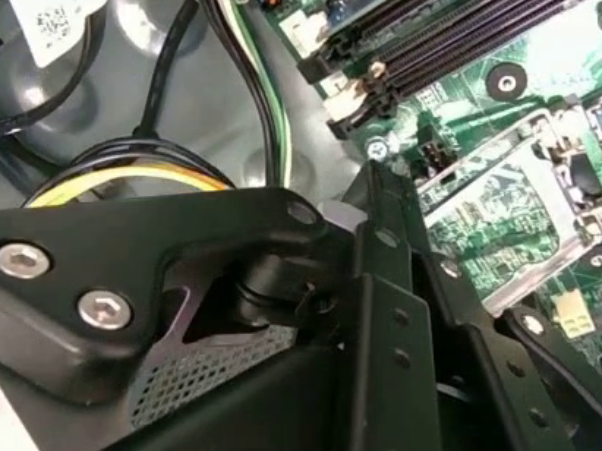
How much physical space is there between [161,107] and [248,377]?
0.15 meters

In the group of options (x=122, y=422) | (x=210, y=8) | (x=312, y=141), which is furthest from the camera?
(x=312, y=141)

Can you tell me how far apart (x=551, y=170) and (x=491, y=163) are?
0.02 m

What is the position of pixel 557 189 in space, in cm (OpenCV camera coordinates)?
(8.1, -1.1, 17.7)

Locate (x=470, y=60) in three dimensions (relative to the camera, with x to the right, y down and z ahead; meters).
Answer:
(0.048, -0.047, 0.162)

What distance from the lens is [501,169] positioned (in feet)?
0.59

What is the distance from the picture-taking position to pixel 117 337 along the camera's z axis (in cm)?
7.2

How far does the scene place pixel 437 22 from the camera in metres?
0.16

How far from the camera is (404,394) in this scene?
0.08 metres

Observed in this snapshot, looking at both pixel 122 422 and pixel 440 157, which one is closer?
pixel 122 422

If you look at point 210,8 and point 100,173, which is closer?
point 100,173

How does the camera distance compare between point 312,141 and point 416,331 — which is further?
point 312,141

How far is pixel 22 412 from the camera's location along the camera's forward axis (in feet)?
0.23

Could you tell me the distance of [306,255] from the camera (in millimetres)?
111

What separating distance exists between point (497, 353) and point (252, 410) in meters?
0.05

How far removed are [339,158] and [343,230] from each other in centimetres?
8.2

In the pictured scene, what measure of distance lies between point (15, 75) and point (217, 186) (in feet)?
0.31

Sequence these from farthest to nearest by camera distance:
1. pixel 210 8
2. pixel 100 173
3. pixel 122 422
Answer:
pixel 210 8
pixel 100 173
pixel 122 422

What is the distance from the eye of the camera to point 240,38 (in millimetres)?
168

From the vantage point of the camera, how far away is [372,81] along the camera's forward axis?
0.16 m

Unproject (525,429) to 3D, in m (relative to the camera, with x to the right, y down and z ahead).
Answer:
(0.032, 0.029, 0.079)

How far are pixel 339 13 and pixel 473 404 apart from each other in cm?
9.8

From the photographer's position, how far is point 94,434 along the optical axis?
7.2cm
